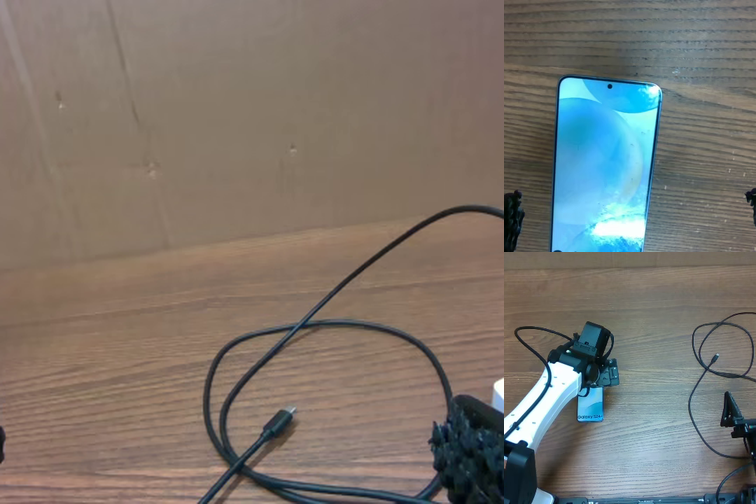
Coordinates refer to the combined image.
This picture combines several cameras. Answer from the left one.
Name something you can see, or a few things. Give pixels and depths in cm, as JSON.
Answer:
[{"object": "connector", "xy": [280, 419], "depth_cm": 32.1}, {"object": "brown cardboard wall", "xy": [200, 126], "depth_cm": 58.6}]

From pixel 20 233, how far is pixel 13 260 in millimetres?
53

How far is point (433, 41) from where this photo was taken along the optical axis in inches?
20.93

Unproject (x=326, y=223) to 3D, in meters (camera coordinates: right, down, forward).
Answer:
(0.101, -0.039, 0.630)

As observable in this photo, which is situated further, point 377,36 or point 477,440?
point 377,36

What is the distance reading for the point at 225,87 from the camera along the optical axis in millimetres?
565

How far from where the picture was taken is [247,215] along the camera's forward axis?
0.633 m

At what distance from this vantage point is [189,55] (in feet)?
1.809

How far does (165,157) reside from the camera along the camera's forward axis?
0.605 meters

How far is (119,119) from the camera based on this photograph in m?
0.587

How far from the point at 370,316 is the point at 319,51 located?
1.050 feet

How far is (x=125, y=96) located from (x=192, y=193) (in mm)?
154

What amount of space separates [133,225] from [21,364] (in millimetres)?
258

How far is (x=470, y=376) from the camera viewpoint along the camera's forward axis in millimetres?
349

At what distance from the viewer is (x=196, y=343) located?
439 millimetres

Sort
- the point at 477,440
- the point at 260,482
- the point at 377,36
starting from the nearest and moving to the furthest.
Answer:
1. the point at 477,440
2. the point at 260,482
3. the point at 377,36

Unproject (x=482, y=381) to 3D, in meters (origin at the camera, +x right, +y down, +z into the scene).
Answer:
(0.169, 0.095, 0.343)

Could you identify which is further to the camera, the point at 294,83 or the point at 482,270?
the point at 294,83
